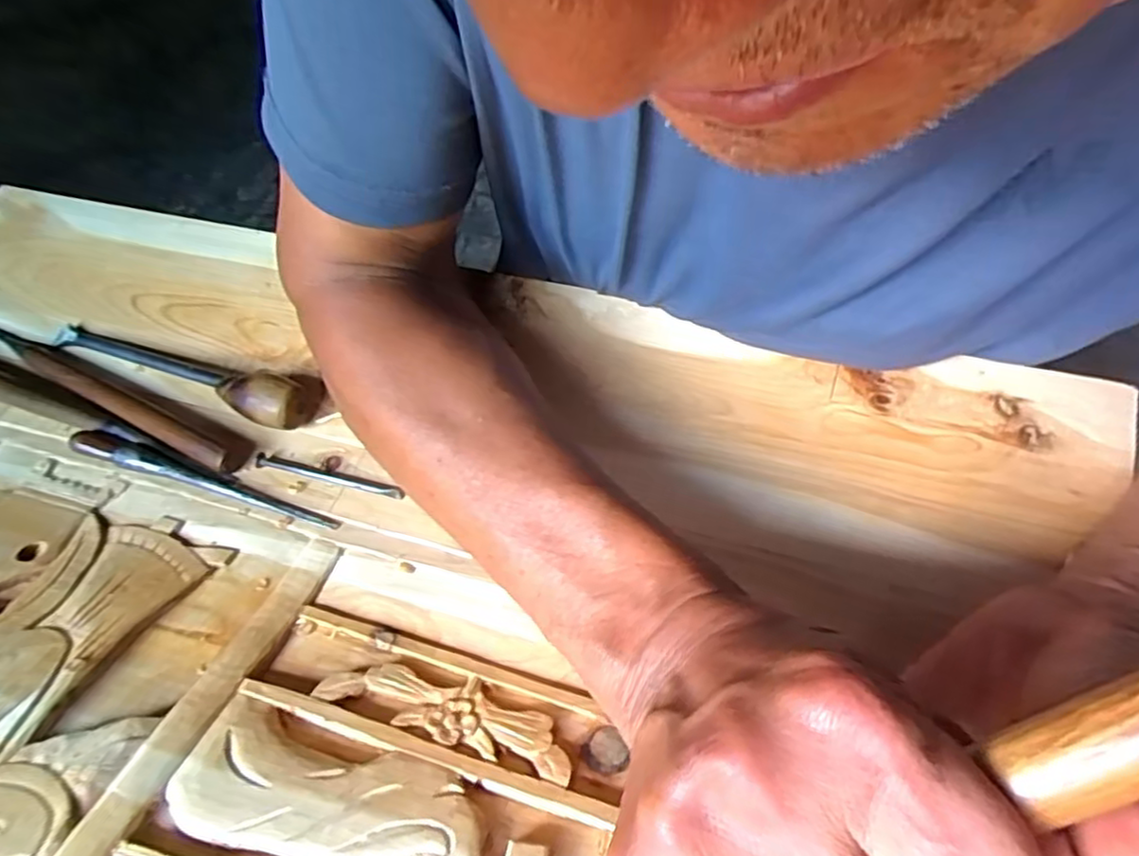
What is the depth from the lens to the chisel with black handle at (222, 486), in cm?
34.7
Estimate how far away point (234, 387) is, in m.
0.377
